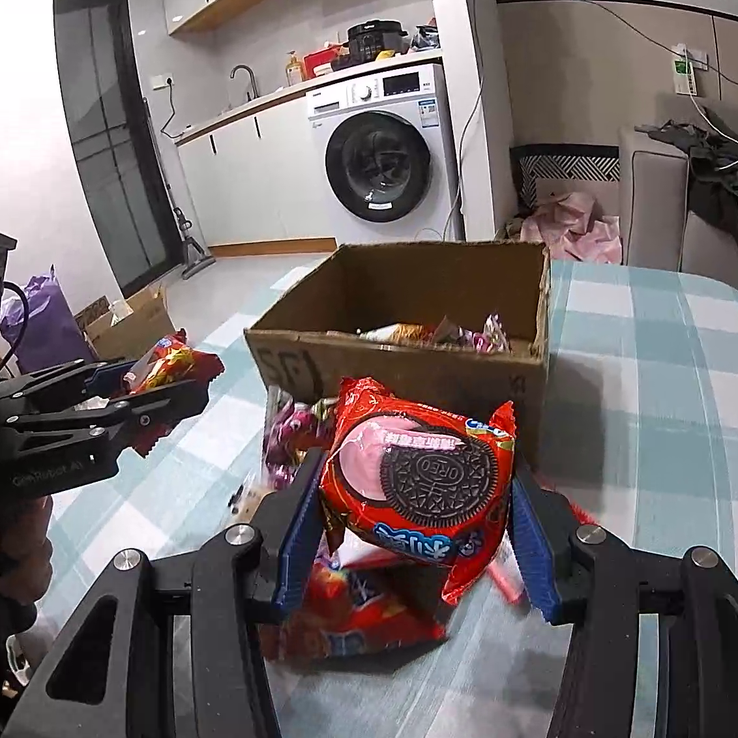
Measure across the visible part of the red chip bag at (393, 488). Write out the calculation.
Physical span ~ 4.7 cm
Opposite edges: (321, 476), (506, 507)
Span in pixels = sqrt((506 - 321)**2 + (507 - 476)**2) = 188 px
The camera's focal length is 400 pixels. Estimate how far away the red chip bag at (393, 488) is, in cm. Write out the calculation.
Depth = focal length * physical span / span in pixels = 400 * 4.7 / 188 = 10.0 cm
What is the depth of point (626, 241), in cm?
139.1
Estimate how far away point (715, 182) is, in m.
0.988
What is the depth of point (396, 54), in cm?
162.9
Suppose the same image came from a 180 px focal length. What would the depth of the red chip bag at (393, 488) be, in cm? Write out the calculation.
Depth = focal length * physical span / span in pixels = 180 * 4.7 / 188 = 4.5 cm
